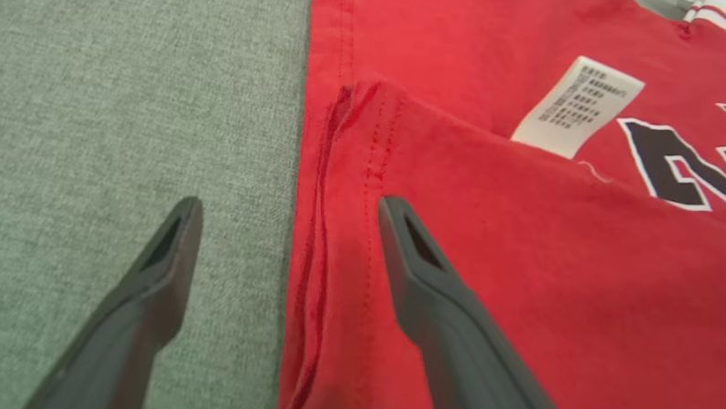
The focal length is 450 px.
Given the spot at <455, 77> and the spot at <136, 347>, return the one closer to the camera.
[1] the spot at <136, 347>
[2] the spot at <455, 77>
[1] the spot at <136, 347>
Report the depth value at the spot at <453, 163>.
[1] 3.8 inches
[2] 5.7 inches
[2] 5.7 inches
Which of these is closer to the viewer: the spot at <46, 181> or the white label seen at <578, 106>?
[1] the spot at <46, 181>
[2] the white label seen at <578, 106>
[1] the spot at <46, 181>
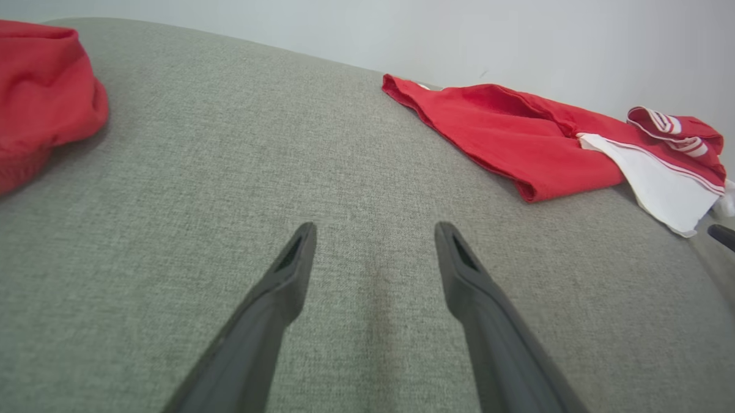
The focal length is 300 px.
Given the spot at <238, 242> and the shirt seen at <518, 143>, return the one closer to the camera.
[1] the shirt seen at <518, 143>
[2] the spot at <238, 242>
[2] the spot at <238, 242>
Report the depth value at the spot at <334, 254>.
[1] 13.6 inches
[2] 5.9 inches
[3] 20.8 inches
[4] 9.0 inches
[2] 5.9 inches
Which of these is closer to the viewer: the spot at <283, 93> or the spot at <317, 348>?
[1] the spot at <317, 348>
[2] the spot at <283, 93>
[1] the spot at <317, 348>
